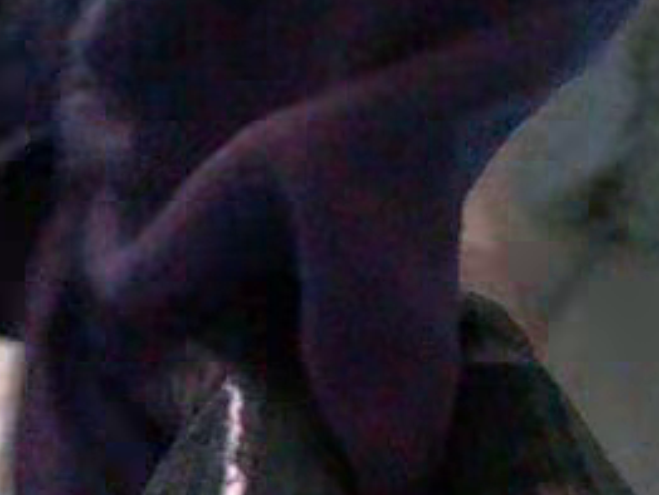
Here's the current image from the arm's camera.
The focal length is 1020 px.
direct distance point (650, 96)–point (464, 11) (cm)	39
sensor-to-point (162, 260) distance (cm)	8
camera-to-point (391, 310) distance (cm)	7
